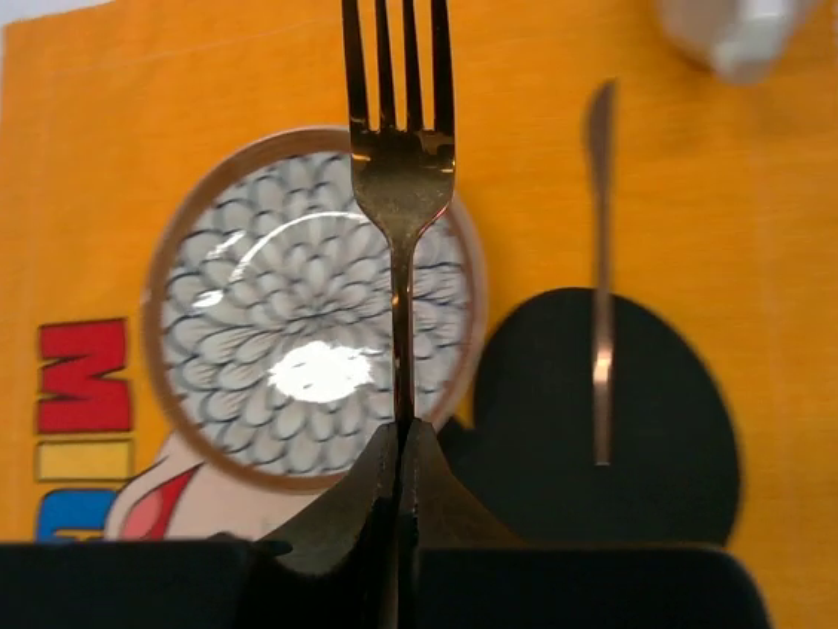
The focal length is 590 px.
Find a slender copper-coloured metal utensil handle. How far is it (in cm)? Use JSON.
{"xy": [601, 107], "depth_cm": 32.4}
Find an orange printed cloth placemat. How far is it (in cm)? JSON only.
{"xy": [746, 244], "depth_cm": 29.7}
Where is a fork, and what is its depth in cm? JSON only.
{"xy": [403, 164], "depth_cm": 13.4}
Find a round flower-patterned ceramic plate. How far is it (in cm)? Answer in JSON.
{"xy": [268, 318], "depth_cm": 35.2}
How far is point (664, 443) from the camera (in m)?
0.296
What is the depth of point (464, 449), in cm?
32.0
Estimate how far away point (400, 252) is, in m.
0.135
